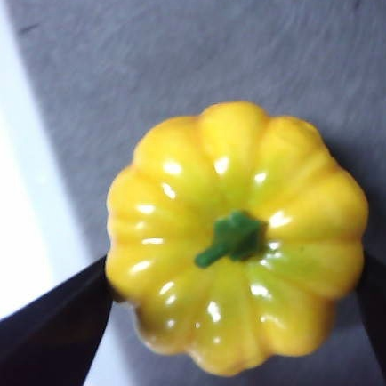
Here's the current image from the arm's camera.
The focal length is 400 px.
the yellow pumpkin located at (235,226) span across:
66 mm
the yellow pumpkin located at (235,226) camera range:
93 mm
